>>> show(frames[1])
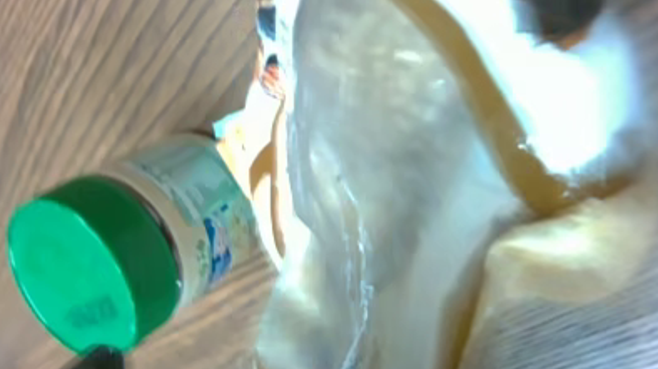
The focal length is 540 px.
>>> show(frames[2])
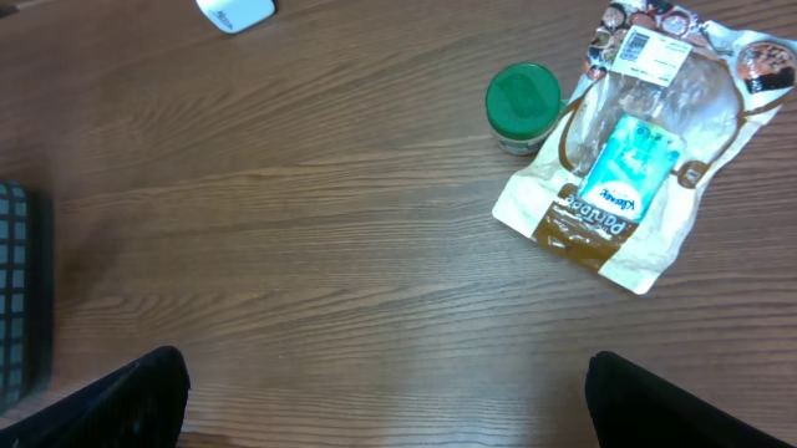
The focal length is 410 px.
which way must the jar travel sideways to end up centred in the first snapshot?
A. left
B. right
B.
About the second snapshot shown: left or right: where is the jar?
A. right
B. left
A.
